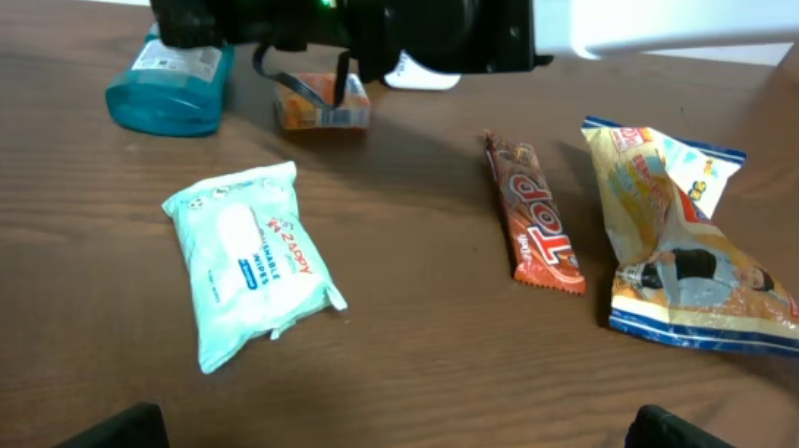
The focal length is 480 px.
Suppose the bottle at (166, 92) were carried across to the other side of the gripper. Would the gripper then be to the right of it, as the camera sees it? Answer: no
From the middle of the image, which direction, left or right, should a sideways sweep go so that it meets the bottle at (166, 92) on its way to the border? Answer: left
